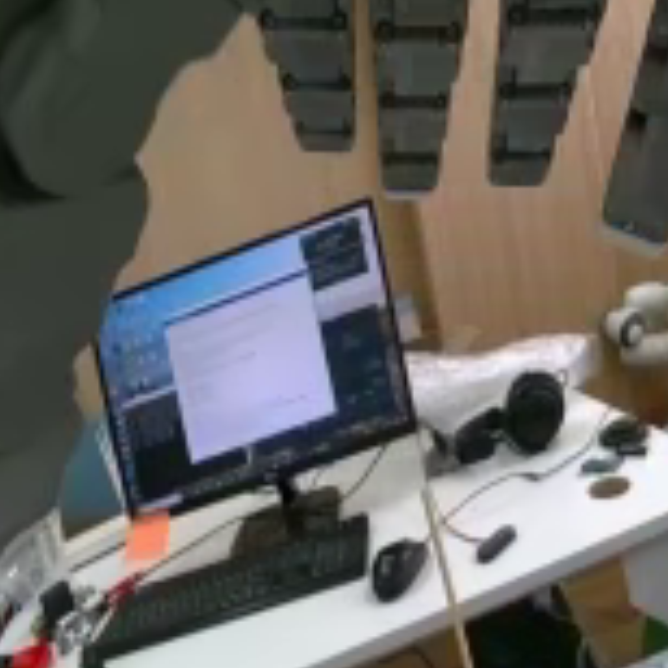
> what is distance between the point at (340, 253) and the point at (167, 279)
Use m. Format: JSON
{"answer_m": 0.319}
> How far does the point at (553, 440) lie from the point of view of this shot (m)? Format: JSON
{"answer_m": 1.029}
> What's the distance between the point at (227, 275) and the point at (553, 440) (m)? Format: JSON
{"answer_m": 0.625}
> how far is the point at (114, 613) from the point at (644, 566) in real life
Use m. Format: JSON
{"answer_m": 0.824}
